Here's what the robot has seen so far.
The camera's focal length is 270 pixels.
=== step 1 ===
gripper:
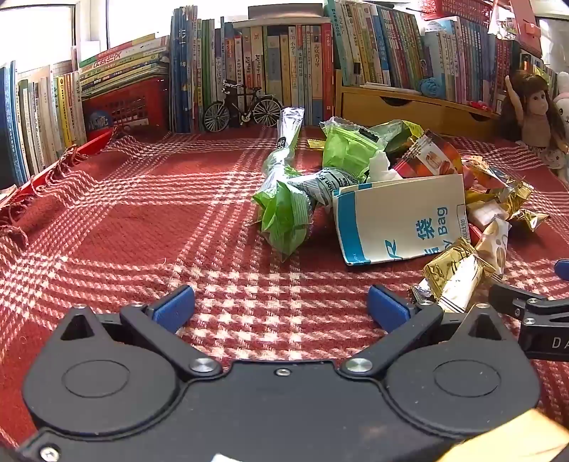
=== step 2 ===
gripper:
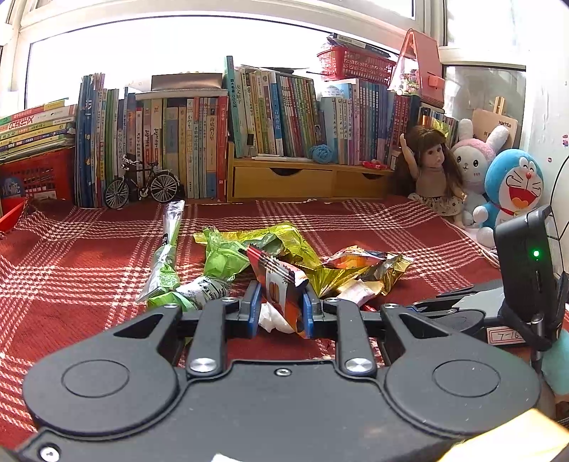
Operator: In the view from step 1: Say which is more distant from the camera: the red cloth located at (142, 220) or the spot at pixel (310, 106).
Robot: spot at pixel (310, 106)
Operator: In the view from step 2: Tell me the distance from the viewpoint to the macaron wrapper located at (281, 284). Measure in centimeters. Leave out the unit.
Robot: 14.0
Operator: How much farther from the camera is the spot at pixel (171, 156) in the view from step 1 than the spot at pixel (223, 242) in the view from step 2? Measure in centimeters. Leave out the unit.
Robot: 12.7
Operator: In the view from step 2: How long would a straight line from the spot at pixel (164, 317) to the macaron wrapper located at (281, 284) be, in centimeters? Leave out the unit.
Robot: 7.0
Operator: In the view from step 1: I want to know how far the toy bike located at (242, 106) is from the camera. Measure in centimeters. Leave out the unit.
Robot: 52.6
